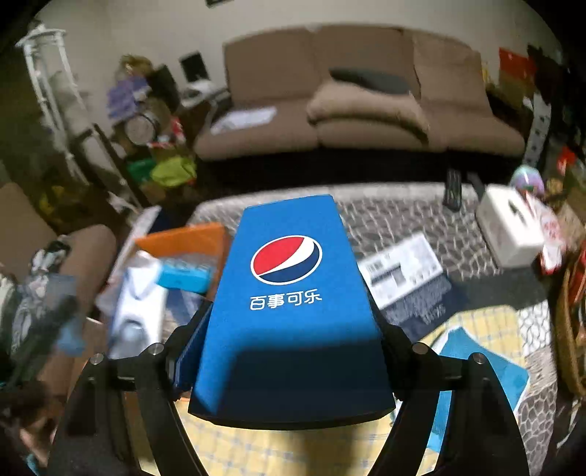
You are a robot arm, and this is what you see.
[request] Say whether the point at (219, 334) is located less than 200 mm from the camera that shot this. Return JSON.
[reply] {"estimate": true}
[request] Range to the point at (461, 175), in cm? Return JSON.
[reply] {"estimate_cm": 48.7}
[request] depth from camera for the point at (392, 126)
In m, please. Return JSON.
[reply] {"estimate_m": 0.764}
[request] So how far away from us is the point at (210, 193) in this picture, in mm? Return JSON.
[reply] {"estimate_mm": 1270}
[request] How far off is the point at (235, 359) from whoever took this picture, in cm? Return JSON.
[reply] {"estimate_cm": 7.9}
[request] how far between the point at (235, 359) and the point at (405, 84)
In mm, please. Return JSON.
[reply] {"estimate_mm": 1144}
